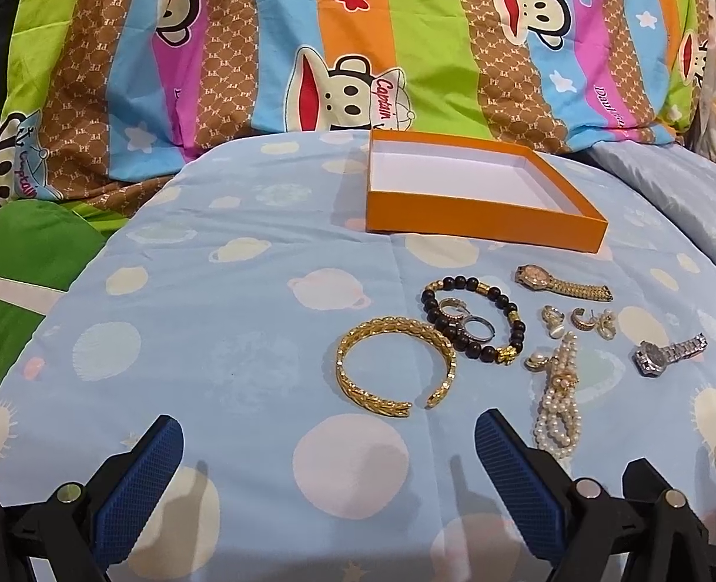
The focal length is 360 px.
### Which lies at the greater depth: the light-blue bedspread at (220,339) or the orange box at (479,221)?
The orange box

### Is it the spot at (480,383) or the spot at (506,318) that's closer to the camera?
The spot at (480,383)

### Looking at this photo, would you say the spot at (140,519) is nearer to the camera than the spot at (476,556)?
Yes

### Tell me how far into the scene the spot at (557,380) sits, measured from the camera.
About 15.7 cm

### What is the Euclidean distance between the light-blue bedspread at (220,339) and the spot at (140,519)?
About 12.3 cm

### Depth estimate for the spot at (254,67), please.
About 53.1 cm

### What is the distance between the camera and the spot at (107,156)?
About 46.0 cm

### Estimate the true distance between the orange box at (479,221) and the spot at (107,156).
About 56.1 cm

